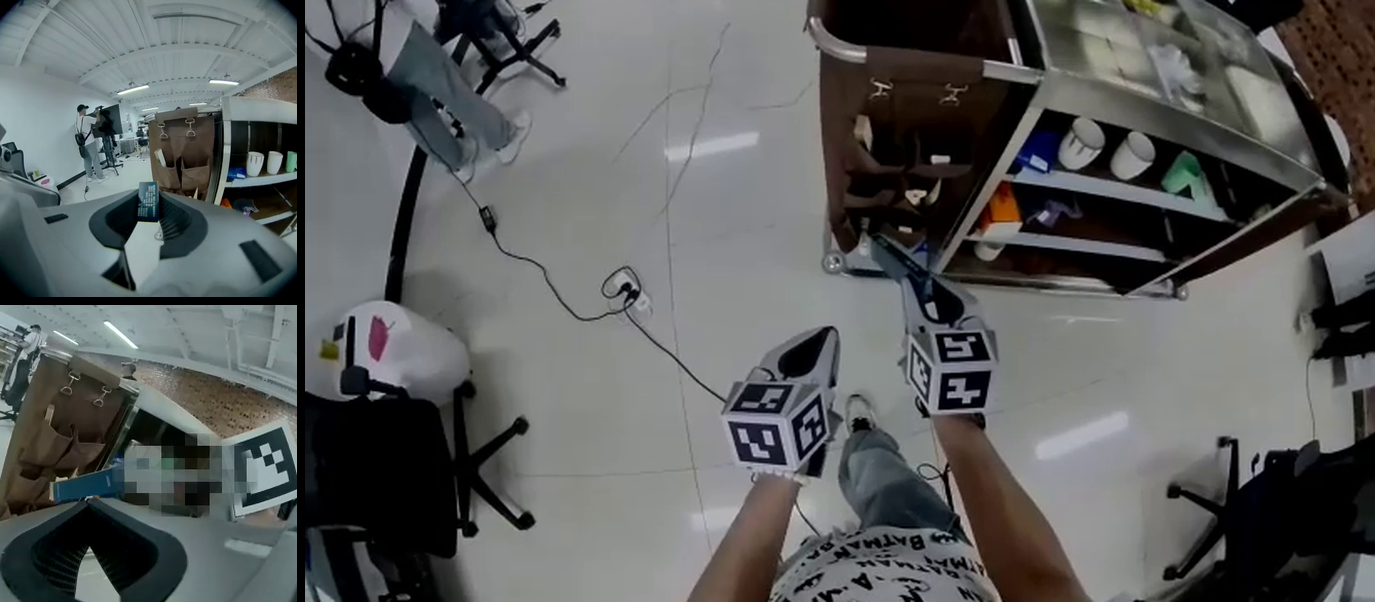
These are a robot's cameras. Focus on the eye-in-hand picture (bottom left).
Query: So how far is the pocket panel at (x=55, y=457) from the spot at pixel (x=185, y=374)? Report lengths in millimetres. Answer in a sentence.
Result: The pocket panel at (x=55, y=457) and the spot at pixel (x=185, y=374) sit about 3710 mm from each other.
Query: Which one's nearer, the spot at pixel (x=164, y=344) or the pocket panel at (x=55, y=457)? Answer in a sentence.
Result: Looking at the spot at pixel (x=164, y=344) and the pocket panel at (x=55, y=457), the camera sits closer to the pocket panel at (x=55, y=457).
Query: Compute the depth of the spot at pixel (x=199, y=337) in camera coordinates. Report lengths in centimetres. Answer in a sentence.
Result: In camera coordinates, the spot at pixel (x=199, y=337) has a depth of 260.9 cm.
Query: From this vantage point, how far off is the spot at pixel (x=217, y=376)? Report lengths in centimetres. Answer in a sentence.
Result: The range from the camera to the spot at pixel (x=217, y=376) is 310.7 cm.
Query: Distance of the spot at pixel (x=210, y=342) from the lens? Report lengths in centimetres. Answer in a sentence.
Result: The distance from the camera to the spot at pixel (x=210, y=342) is 261.3 cm.
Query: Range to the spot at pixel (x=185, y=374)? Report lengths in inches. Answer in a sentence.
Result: In this image, the depth of the spot at pixel (x=185, y=374) is roughly 135.2 in.
